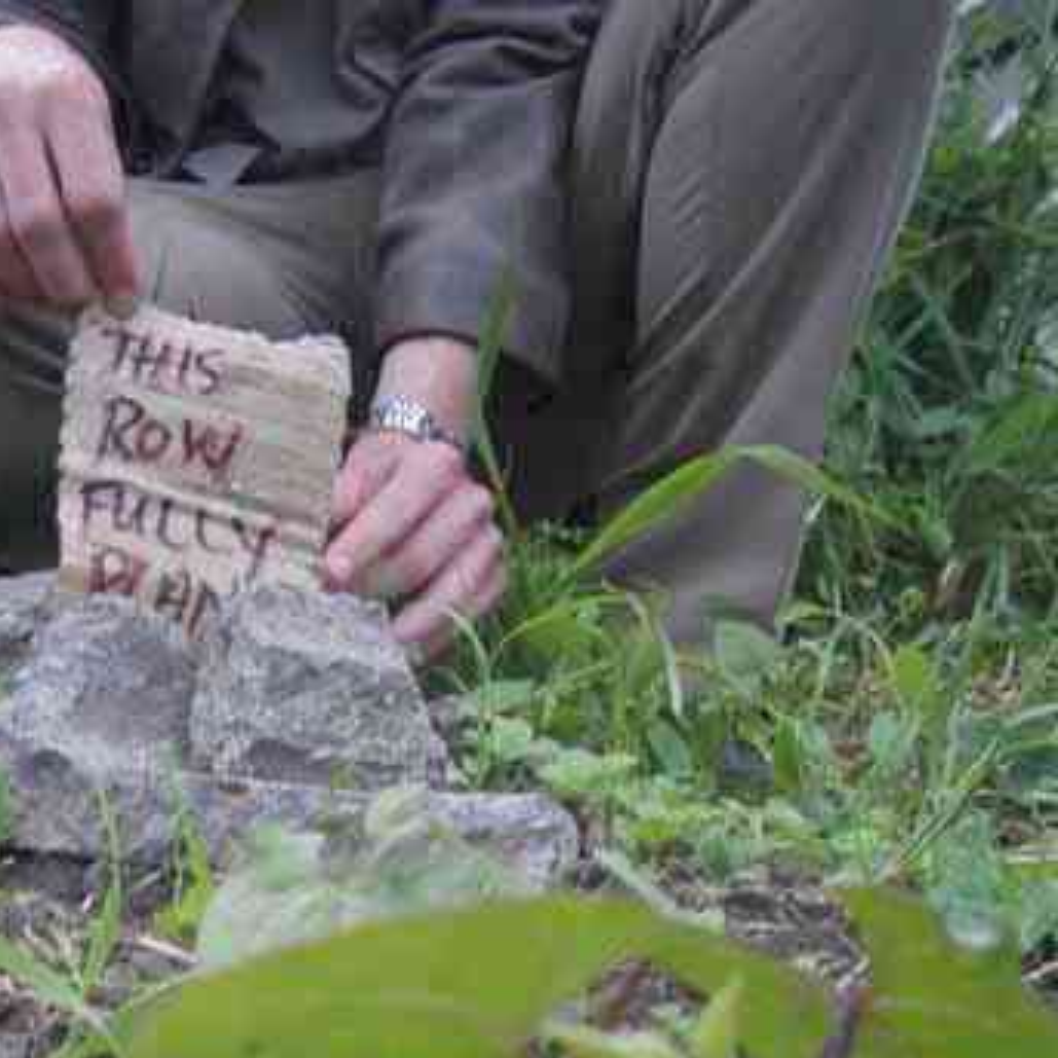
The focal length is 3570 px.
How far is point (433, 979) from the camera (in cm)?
49.2
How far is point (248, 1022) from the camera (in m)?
0.489
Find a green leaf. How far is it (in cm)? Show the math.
Pixel: (384, 1000)
Edge pixels: (137, 1050), (630, 939)
Apparent size = √((630 − 137)² + (1050 − 939)²) = 505 px
Physical size ≈ 7.0 cm
Distance = focal length × physical size / apparent size = 3570 × 7.0 / 505 = 49.5 cm
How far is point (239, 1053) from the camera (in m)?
0.495
